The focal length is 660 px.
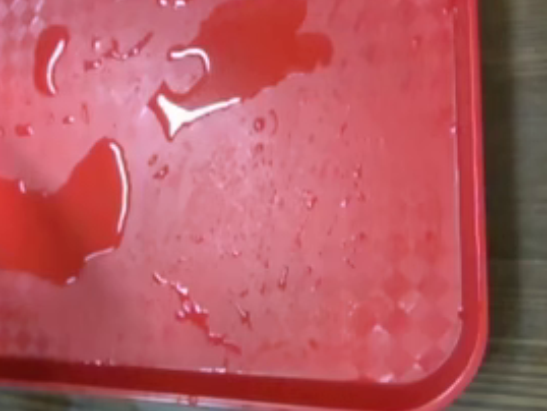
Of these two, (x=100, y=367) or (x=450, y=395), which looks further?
(x=100, y=367)

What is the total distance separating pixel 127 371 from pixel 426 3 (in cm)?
25.5

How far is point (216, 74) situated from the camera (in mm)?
366

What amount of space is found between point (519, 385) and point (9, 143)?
13.46 inches

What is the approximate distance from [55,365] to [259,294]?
0.485 ft

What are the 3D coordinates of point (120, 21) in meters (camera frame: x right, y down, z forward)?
(-0.091, -0.111, 0.401)

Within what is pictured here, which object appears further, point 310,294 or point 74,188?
point 74,188

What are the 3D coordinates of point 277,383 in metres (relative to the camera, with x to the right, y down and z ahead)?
(0.003, 0.090, 0.333)

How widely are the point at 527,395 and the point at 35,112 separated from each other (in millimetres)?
333

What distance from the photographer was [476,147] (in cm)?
28.6

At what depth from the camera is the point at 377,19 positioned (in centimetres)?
32.4

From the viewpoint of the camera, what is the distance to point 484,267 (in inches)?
11.09

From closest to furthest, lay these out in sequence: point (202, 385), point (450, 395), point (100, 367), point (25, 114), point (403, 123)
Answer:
point (450, 395)
point (403, 123)
point (202, 385)
point (100, 367)
point (25, 114)

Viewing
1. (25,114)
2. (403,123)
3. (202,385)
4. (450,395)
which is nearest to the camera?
(450,395)

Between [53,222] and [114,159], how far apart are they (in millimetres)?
60

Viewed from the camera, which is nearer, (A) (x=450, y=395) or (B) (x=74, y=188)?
(A) (x=450, y=395)

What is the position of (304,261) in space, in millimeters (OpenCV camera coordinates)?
(16, 28, 332)

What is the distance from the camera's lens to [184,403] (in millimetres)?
348

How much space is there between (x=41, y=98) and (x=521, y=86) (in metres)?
0.293

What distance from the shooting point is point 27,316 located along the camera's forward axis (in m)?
0.419

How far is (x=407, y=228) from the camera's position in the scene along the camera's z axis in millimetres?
308

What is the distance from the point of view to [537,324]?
0.280m

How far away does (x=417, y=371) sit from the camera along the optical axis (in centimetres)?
30.1
